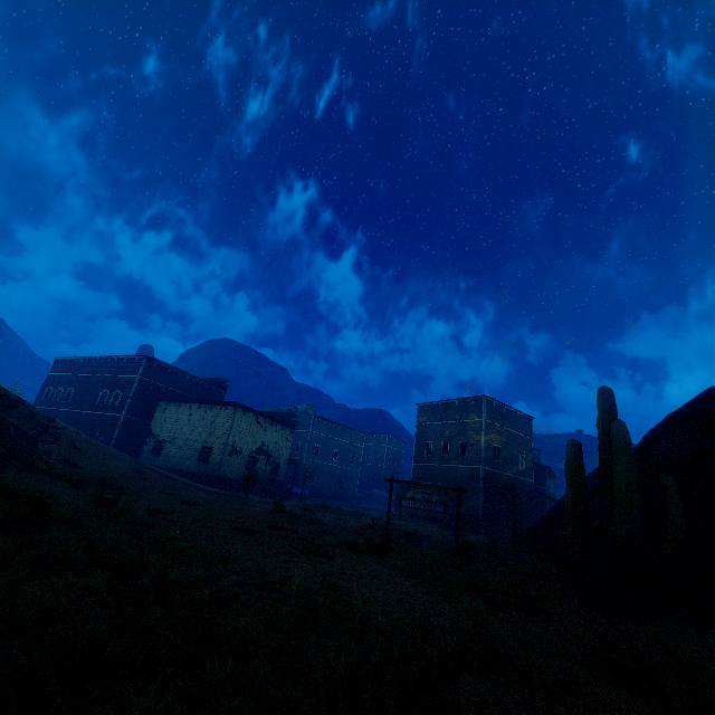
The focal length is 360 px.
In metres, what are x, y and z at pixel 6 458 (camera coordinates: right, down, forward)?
(-11.22, 3.23, 11.41)

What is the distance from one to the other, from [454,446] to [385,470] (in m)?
41.2

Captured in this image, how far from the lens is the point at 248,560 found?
615 centimetres

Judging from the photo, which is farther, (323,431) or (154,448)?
(323,431)

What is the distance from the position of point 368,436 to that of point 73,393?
50.6 metres

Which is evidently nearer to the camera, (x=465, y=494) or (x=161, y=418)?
(x=465, y=494)

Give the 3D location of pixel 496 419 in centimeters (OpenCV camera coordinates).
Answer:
(1250, 557, 3212)

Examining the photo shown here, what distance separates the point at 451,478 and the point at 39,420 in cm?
2904

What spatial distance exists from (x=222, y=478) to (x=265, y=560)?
27.3 meters

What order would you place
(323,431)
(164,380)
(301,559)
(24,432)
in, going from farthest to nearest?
1. (323,431)
2. (164,380)
3. (24,432)
4. (301,559)

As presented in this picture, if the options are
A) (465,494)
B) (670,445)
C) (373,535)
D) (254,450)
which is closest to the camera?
(670,445)

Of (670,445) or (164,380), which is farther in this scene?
(164,380)

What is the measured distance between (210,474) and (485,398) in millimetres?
24756

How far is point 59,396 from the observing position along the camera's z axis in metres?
39.6

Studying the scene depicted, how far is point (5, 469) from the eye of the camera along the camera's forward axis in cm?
1062

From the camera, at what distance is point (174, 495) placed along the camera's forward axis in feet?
52.5

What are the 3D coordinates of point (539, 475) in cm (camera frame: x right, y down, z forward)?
(1912, 1241, 3766)

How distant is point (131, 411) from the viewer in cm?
3519

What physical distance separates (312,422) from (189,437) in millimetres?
22064

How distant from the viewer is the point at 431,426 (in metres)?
35.4

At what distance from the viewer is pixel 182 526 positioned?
8.49 meters

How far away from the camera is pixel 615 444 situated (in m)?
6.52

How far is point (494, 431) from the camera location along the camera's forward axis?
3158 cm
